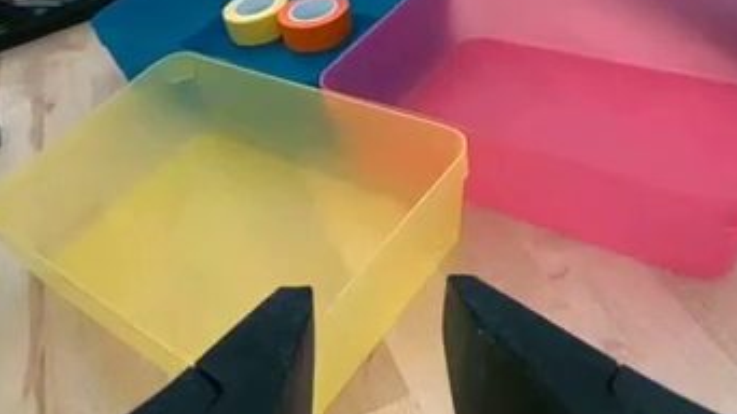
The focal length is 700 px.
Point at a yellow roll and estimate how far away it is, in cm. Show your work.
Position in the image: (251, 11)
Edges: (226, 28), (279, 10)
Apparent size = √((279 − 226)² + (28 − 10)²) = 56 px
Physical size ≈ 4.9 cm
Distance = focal length × physical size / apparent size = 700 × 4.9 / 56 = 61.3 cm
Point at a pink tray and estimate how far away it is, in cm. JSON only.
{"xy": [619, 80], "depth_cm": 47.8}
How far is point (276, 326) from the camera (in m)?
0.085
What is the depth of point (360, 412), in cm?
34.1
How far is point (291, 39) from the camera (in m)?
0.596
